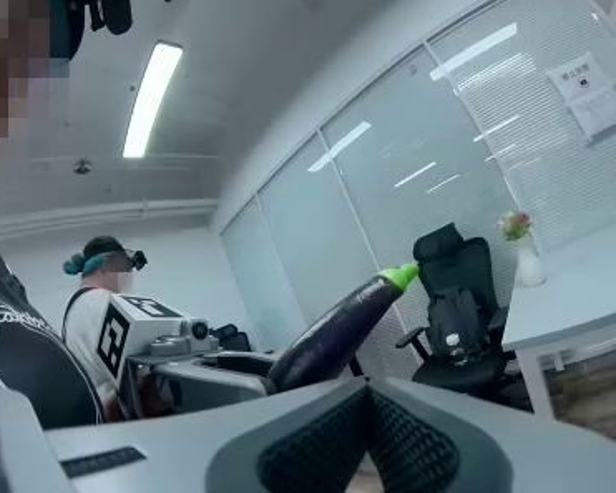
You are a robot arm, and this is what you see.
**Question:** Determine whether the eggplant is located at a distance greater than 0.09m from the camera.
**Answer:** yes

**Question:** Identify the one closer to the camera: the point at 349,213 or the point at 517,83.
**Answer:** point at 517,83

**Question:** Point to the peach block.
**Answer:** not in the image

